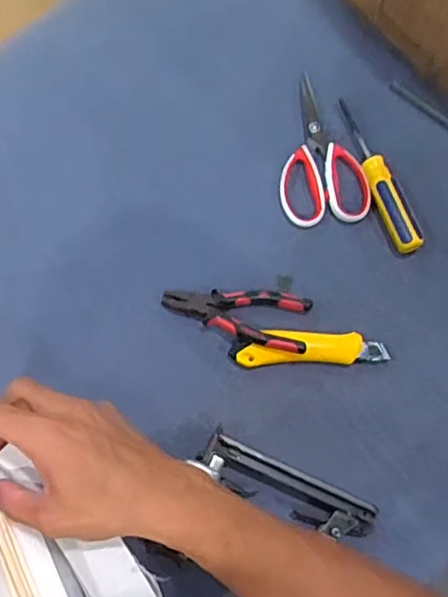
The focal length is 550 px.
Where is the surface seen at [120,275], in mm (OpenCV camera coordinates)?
(-115, -24, 613)

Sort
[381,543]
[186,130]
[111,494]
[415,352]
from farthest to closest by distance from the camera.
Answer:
1. [186,130]
2. [415,352]
3. [381,543]
4. [111,494]

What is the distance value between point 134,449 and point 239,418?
25.5 cm

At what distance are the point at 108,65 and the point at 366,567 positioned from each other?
2.022ft

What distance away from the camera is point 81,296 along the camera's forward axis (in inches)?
23.95

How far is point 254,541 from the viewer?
1.038 ft

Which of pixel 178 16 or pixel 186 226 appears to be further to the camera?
pixel 178 16

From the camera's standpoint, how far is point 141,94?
26.81 inches

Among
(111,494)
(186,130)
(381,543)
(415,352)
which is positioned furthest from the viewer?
(186,130)

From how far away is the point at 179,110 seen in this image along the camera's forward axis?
26.59 inches

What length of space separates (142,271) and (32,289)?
4.81 inches

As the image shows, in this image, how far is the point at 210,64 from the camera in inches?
27.64

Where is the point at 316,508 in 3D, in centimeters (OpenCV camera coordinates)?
(9.2, 20.9, 53.9)

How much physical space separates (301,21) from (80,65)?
0.28 m

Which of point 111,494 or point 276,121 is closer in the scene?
point 111,494

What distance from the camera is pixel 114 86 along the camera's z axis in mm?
684

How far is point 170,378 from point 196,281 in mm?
110

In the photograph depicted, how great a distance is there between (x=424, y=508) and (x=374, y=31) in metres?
0.56

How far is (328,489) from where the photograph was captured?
1.737 ft

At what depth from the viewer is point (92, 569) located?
341mm

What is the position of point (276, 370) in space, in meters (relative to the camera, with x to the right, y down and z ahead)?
(0.055, 0.076, 0.582)

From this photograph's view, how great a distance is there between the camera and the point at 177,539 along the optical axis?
12.15 inches
